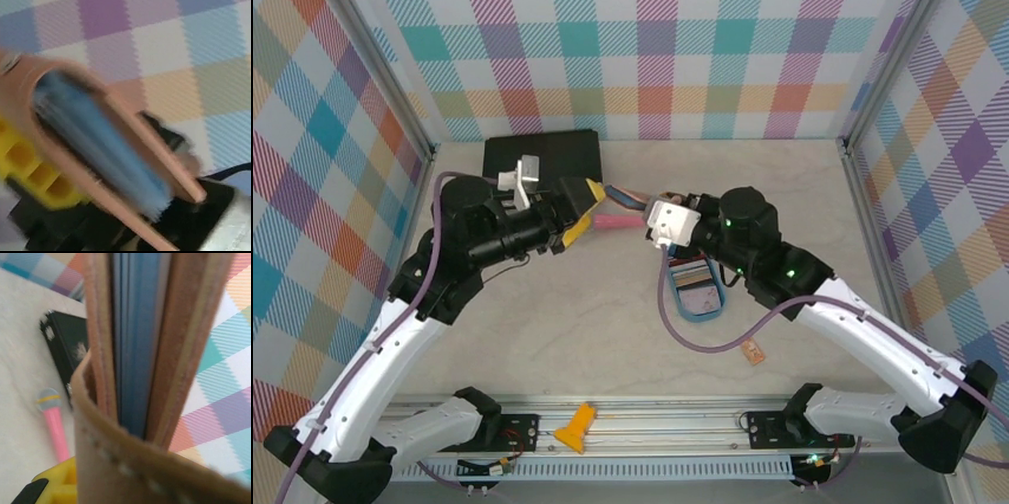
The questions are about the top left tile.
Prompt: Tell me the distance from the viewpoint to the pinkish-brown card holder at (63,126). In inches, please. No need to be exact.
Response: 5 in.

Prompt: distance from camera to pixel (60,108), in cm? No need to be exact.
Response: 11 cm.

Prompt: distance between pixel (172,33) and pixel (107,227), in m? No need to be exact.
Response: 0.60 m.

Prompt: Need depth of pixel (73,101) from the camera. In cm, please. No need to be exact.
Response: 11 cm.

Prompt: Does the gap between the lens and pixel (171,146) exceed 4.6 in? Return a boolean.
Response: True

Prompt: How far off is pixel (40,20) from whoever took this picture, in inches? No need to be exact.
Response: 32 in.

